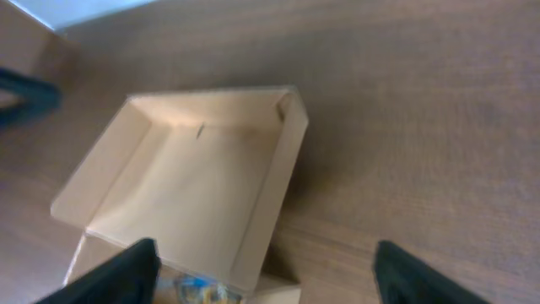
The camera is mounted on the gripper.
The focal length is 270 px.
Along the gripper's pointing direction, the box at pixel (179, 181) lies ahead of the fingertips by 14.2 cm.
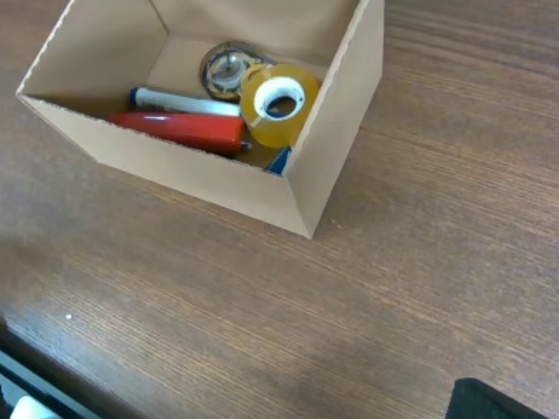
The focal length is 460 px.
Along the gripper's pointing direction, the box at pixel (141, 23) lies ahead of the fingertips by 32.8 cm.
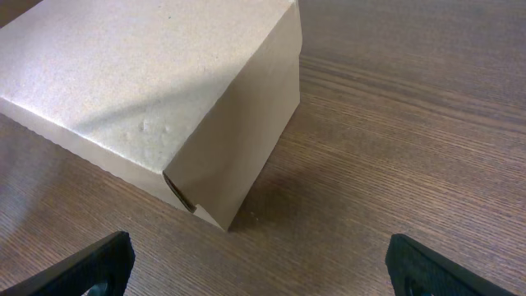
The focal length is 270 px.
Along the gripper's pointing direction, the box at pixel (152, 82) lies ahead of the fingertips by 6.6 cm.
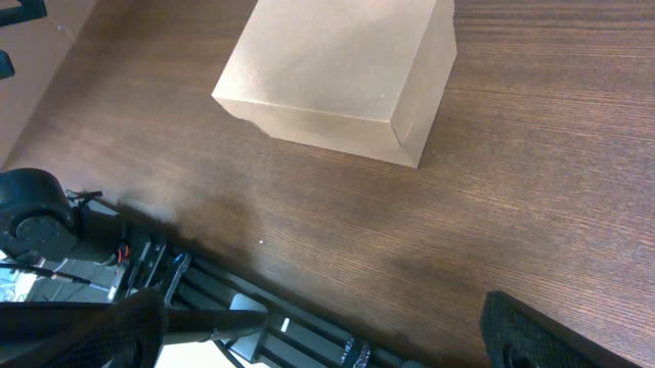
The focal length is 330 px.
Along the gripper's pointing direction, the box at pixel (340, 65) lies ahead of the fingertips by 21.4 cm.
